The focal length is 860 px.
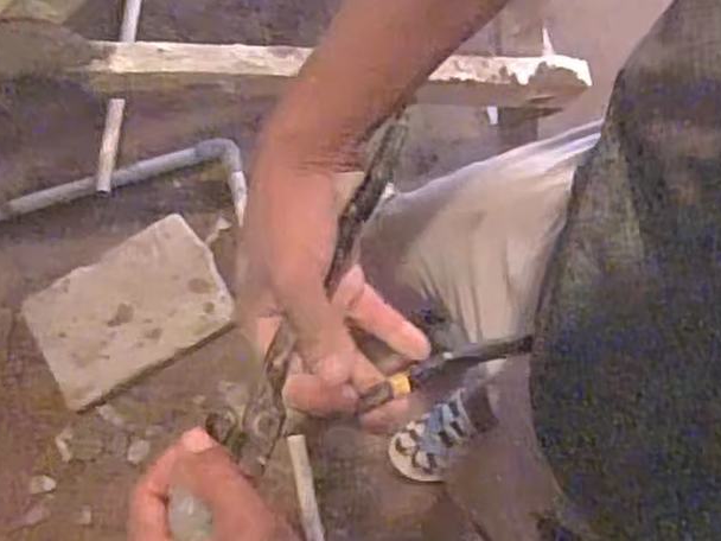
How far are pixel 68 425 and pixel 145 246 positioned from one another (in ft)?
1.03

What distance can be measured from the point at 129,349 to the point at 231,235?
0.25 metres

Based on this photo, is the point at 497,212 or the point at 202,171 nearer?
the point at 497,212

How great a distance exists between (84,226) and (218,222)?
0.793ft

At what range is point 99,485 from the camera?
136.8 centimetres

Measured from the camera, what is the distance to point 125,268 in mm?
1358

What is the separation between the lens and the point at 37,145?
1.41 meters

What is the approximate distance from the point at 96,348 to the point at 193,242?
0.23m

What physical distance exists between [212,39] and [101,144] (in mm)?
612

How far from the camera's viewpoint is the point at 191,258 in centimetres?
138.1

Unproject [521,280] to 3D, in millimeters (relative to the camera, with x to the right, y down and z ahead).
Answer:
(117, 7, 634)

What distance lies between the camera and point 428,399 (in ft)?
1.56

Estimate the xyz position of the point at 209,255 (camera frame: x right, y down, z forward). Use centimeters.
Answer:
(-24.4, -2.4, 138.0)

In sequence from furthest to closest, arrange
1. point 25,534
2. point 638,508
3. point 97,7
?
1. point 25,534
2. point 97,7
3. point 638,508

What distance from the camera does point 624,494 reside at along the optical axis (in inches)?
14.55

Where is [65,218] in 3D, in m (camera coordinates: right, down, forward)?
(-0.511, -0.089, 1.472)

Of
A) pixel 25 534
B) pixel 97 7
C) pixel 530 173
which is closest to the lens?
pixel 530 173

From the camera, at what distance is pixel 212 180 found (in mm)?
1475

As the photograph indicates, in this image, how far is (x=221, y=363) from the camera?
140.5 cm

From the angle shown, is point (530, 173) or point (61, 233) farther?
point (61, 233)

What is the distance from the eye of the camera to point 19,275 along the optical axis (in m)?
1.48

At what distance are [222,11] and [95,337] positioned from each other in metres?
0.71

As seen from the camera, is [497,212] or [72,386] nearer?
[497,212]
